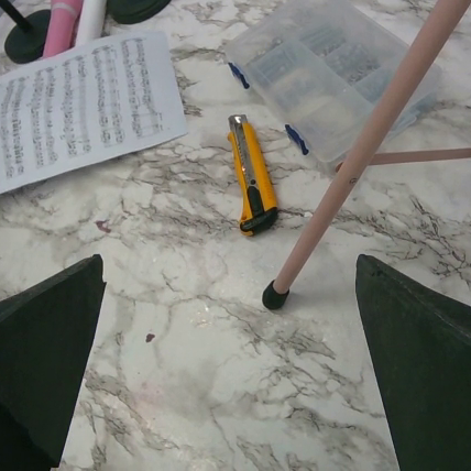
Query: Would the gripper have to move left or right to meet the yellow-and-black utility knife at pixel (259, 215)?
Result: Right, as far as I can tell.
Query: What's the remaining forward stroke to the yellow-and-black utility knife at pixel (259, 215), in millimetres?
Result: Still 176 millimetres.
